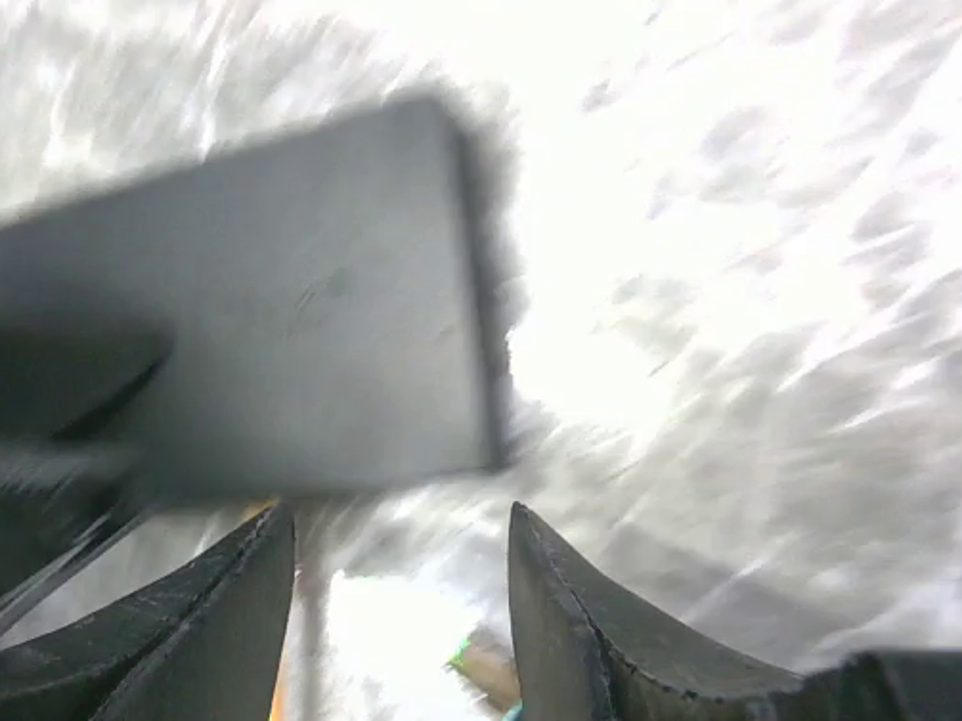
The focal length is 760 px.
In this image, how far are the gripper's fingertips from the squarer black slab at (301, 264)? 8.8 cm
